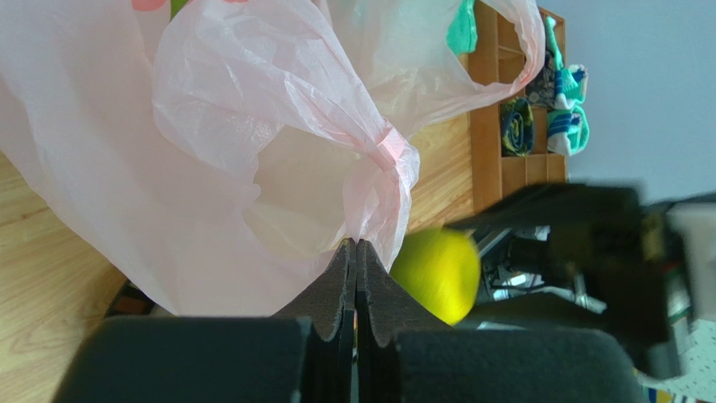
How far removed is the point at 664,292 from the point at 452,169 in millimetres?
397

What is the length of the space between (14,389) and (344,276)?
302 mm

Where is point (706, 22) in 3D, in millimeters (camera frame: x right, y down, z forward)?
(584, -300, 630)

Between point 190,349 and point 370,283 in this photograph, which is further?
point 370,283

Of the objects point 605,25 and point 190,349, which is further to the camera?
point 605,25

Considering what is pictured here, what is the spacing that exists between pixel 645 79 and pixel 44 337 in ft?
3.12

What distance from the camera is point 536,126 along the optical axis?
2.211 ft

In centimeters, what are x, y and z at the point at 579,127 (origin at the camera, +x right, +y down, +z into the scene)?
(40.3, -13.4, 68.4)

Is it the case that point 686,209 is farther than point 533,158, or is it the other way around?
point 533,158

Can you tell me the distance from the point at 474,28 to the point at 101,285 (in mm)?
551

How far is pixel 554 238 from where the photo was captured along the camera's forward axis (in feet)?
0.91

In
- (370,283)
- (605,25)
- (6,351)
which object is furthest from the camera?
(605,25)

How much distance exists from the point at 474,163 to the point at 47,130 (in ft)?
1.76

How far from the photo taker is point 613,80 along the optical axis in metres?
0.75

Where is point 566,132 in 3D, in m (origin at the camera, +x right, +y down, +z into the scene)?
(0.360, -0.119, 0.651)

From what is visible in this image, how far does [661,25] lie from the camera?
67.0 centimetres

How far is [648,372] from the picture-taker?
0.652 feet

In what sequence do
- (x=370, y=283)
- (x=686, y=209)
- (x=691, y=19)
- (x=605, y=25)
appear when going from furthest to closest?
(x=605, y=25), (x=691, y=19), (x=686, y=209), (x=370, y=283)

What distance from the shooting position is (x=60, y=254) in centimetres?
27.5

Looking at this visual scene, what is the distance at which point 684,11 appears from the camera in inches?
25.35

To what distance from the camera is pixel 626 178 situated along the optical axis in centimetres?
80.4

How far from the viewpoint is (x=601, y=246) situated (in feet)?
0.78

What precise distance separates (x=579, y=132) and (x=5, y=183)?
0.78 m
